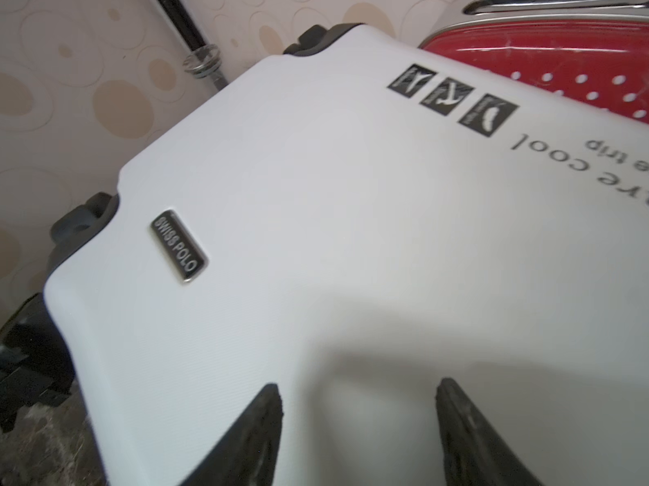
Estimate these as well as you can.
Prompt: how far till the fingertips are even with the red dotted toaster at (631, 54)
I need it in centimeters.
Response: I'd say 17.6 centimeters.

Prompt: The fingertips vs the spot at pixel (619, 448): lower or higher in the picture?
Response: The fingertips are higher in the picture.

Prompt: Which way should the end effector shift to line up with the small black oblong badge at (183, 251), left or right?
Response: Left, judging by the image.

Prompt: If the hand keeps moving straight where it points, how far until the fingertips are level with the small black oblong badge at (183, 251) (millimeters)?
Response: Looks like 74 millimeters.

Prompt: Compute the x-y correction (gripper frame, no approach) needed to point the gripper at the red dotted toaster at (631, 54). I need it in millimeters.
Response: You'd move 198 millimeters right and 111 millimeters up.

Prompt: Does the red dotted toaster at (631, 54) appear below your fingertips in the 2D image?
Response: No.

